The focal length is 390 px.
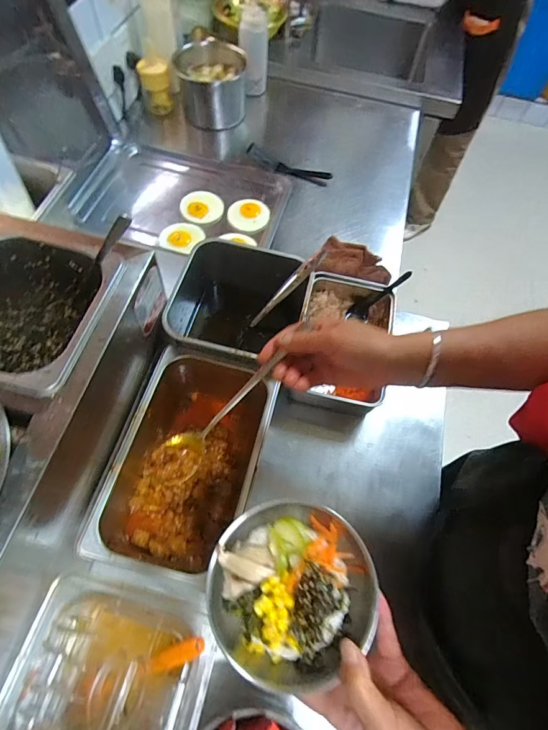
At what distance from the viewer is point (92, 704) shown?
0.343m

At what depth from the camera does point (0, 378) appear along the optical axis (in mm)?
351

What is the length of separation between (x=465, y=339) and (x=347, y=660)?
283 millimetres

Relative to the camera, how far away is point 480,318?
6.647 feet

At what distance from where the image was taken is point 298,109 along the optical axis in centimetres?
101.6

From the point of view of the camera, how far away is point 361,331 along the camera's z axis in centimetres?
36.7

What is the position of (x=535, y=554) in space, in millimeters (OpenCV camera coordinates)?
(205, 148, 306)

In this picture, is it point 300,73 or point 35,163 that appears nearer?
point 35,163

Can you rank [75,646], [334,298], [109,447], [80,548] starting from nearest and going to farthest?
[75,646], [80,548], [109,447], [334,298]

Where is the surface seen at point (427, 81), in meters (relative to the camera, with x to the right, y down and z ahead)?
(0.404, -0.745, 1.028)

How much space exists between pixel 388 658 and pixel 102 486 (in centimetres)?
33.2

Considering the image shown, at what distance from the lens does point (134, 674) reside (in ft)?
1.181

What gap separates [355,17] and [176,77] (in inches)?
26.93

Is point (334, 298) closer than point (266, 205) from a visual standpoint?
Yes

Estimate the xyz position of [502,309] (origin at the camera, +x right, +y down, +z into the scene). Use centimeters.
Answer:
(119.1, -28.9, 203.6)

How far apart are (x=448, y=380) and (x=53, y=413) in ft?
1.189

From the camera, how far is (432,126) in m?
1.053

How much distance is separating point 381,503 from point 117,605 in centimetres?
33.9

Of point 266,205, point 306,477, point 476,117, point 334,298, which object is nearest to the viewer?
point 306,477

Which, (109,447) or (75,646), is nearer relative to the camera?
(75,646)

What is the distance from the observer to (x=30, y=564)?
395 mm

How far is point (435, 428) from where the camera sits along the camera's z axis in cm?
60.4

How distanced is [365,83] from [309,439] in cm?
98.7
